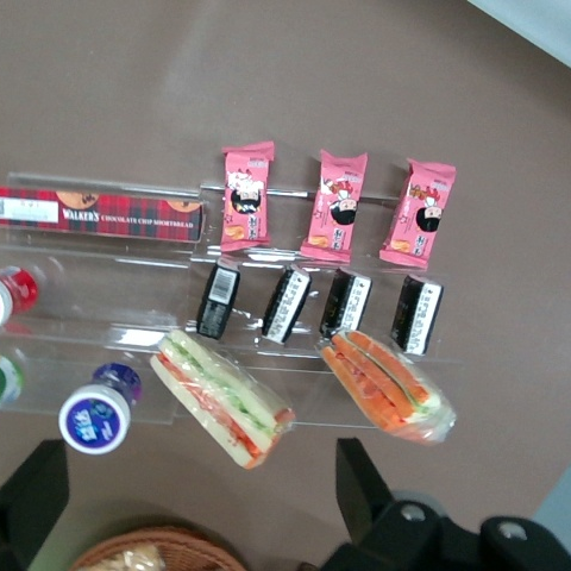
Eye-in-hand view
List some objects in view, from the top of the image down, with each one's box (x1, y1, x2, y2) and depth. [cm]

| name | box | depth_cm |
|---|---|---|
| pink snack packet | [221, 142, 275, 252] | 50.3 |
| pink snack packet | [301, 150, 368, 263] | 51.1 |
| pink snack packet | [379, 159, 456, 269] | 51.8 |
| black rectangular package | [196, 258, 240, 339] | 44.5 |
| black rectangular package | [262, 264, 312, 344] | 44.9 |
| black rectangular package | [320, 268, 371, 338] | 44.6 |
| black rectangular package | [391, 275, 444, 356] | 44.9 |
| wrapped sandwich | [151, 331, 295, 469] | 36.1 |
| wrapped sandwich | [321, 331, 456, 444] | 36.9 |
| white-lidded bottle | [58, 363, 142, 454] | 37.1 |

